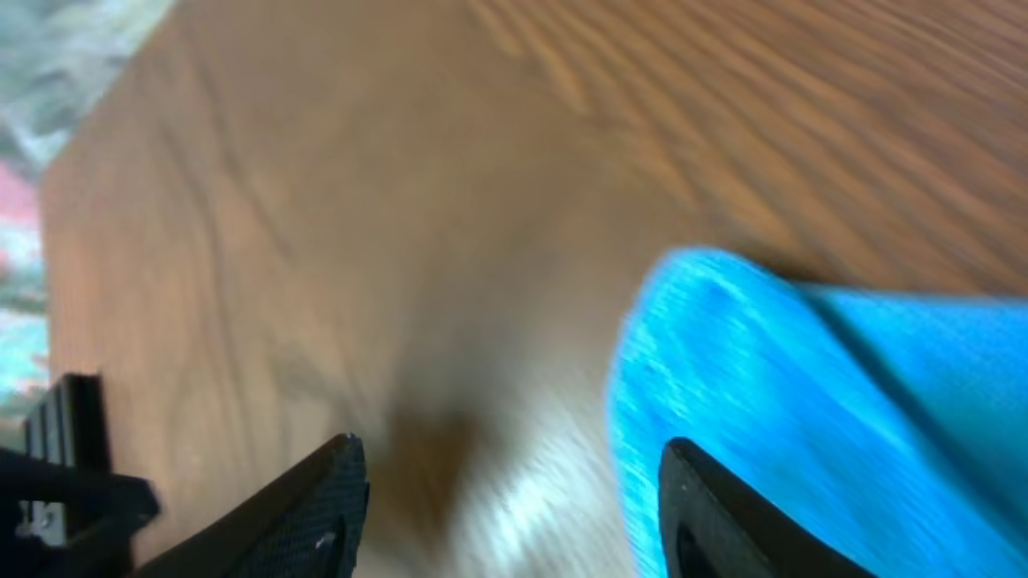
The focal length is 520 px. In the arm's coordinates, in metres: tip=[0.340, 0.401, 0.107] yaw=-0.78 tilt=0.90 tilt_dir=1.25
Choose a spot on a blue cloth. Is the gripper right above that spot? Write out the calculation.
Blue cloth: pixel (847, 392)
Going straight down, the gripper lands at: (646, 478)
Error right in the picture ≈ 0.062 m
Error up in the picture ≈ 0.024 m
Picture right, in the arm's axes = (cos(yaw), sin(yaw)) = (cos(-0.78), sin(-0.78)) = (0.711, -0.703)
Picture up, in the arm's axes = (-sin(yaw), cos(yaw)) = (0.703, 0.711)
Move = error right · picture right + error up · picture up = 0.062 · (0.711, -0.703) + 0.024 · (0.703, 0.711) = (0.061, -0.027) m
New position = tip + move = (0.340, 0.401) + (0.061, -0.027) = (0.401, 0.374) m
Length of the move = √(0.061² + (-0.027)²) = 0.067 m
Lined up (within 0.02 m)? 0.067 ≥ 0.02, so no
